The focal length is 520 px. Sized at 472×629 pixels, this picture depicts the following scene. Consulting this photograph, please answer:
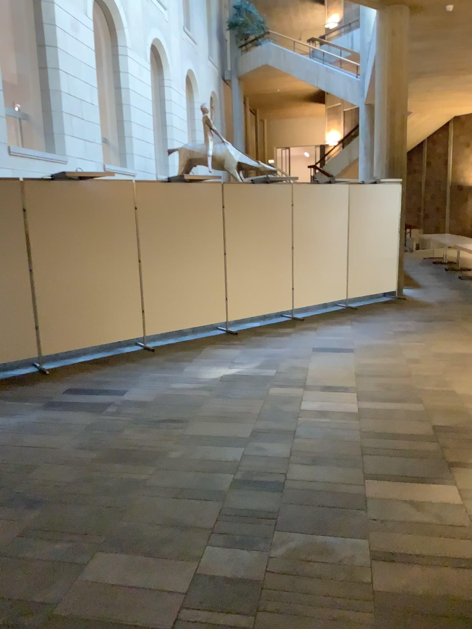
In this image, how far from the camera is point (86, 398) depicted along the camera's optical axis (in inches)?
177

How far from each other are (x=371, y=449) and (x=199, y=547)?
1.43 metres

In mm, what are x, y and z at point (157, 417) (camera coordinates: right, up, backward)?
(-603, -855, -4051)

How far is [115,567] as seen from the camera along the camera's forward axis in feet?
7.66

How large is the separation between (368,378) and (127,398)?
2.19 m

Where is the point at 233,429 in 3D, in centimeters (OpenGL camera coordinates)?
(-1, -89, -380)

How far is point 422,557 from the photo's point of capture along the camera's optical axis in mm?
2342

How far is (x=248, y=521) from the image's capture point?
2.67m

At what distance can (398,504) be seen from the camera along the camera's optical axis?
9.10 feet

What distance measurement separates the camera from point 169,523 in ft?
8.74

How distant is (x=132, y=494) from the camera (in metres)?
2.95

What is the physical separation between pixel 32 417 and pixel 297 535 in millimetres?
2468

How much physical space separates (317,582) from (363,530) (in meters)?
0.46

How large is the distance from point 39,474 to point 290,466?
1.54 meters

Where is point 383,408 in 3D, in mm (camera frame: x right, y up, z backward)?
(1168, -789, -4105)

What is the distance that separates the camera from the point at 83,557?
7.91 ft

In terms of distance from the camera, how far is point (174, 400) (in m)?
4.42
